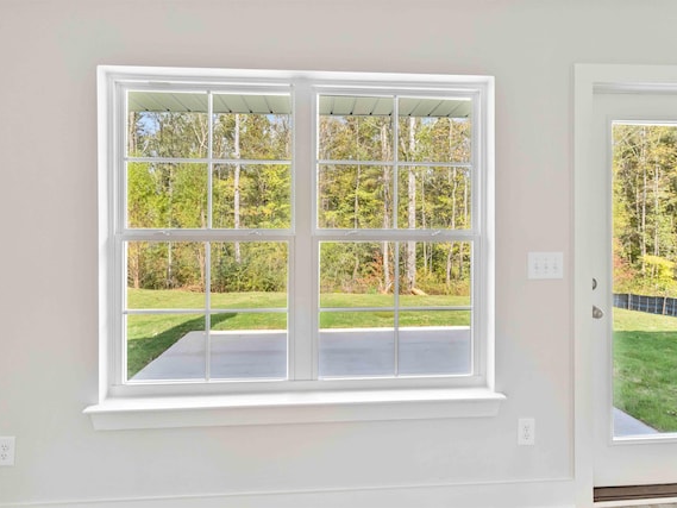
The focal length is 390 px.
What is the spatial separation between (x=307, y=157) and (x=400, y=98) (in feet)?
1.81

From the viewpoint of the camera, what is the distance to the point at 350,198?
1.91m

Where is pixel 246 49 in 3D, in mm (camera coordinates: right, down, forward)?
(-413, -920, 1762)

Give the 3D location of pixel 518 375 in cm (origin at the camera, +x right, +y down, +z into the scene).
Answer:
(85, 58, 187)

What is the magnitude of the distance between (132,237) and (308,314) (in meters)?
0.90

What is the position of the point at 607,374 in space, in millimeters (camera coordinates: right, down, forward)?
(1346, 602, 1983)

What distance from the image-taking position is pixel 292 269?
188 centimetres

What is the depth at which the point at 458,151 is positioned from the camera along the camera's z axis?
196 cm

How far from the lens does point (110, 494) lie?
1.72 metres

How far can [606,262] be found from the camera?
1980 mm

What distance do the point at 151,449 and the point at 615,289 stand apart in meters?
2.34

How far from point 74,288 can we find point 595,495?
2644mm

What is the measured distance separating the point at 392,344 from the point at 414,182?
806mm

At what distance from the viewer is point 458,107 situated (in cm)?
196

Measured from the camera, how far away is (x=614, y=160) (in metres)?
1.97

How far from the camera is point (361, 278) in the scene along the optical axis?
1922mm

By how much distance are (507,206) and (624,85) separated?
32.7 inches

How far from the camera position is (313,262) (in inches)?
74.2
